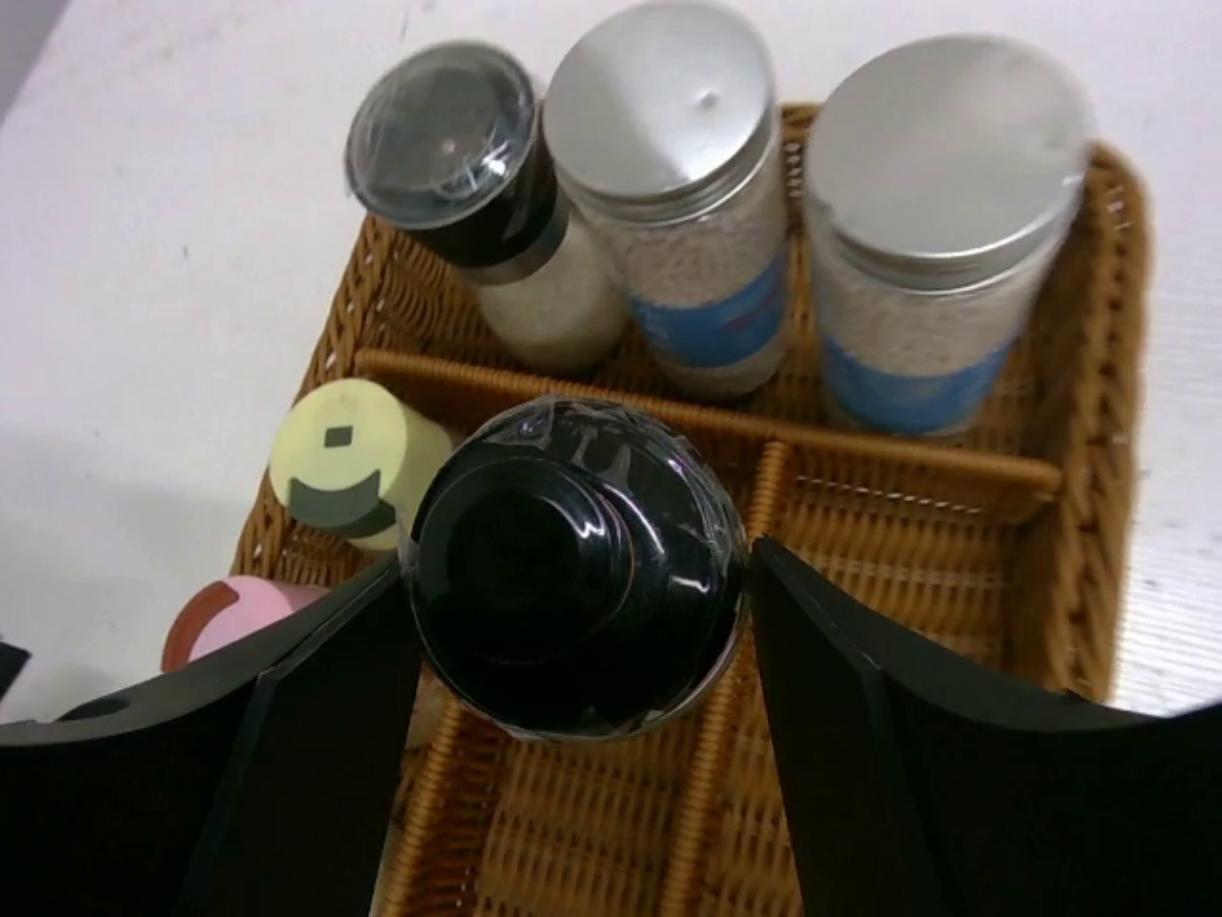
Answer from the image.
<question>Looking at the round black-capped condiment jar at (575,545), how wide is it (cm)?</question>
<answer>It's about 5.5 centimetres across.</answer>
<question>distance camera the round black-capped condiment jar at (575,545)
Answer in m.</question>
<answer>It's roughly 0.106 metres from the lens.</answer>
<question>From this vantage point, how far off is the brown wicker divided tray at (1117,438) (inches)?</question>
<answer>8.8 inches or so.</answer>
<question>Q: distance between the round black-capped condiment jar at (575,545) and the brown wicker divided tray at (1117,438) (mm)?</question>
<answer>Looks like 196 millimetres.</answer>
